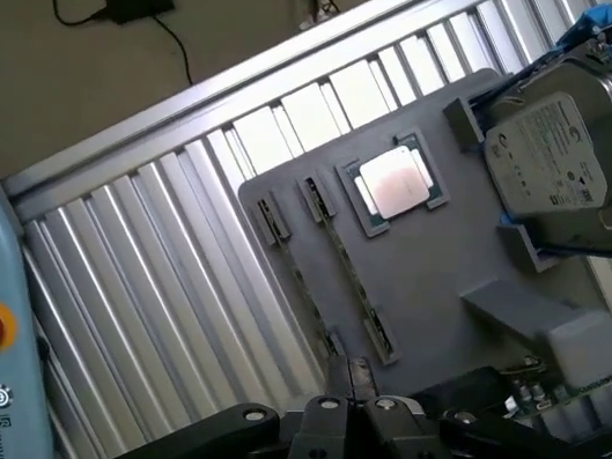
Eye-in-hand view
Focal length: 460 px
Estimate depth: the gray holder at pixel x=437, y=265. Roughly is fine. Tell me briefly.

Roughly 33 centimeters from the viewpoint.

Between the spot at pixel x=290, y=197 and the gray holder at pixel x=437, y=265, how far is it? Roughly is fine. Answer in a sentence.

It's about 12 centimeters.

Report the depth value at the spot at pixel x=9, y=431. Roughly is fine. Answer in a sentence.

I'd say 31 centimeters.

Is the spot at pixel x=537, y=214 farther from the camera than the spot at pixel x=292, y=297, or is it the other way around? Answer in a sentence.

The more distant is the spot at pixel x=292, y=297.

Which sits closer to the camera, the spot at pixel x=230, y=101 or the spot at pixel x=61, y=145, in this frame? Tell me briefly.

the spot at pixel x=230, y=101

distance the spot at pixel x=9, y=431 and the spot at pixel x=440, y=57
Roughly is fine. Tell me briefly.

approx 41 centimeters

